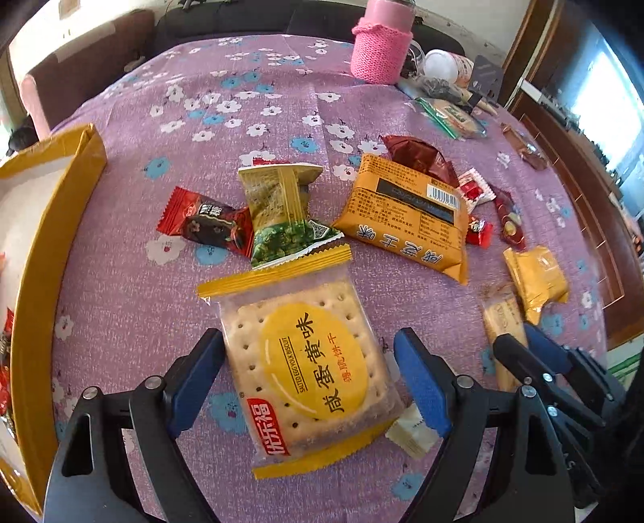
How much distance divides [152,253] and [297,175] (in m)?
0.103

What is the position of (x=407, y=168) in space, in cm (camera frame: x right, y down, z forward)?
(7.4, -7.2, 16.8)

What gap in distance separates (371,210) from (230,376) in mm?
124

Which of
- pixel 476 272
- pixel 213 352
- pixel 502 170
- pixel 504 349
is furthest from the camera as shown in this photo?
pixel 502 170

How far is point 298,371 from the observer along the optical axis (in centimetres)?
9.3

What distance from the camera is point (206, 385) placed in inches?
3.26

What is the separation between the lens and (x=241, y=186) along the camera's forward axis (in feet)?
0.546

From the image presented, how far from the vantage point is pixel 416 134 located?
0.224 meters

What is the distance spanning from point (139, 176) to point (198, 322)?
139mm

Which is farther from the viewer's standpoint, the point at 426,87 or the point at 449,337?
the point at 426,87

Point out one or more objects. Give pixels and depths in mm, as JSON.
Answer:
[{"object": "cracker packet", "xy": [306, 362], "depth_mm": 95}]

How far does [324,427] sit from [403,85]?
0.436 m

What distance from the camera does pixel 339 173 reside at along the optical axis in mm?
182

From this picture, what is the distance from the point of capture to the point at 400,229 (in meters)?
0.143

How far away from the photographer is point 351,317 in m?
0.107

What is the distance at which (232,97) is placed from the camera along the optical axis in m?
0.217

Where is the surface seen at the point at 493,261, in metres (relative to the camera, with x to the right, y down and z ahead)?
(0.155, -0.002, 0.168)

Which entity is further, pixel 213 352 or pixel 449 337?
pixel 449 337
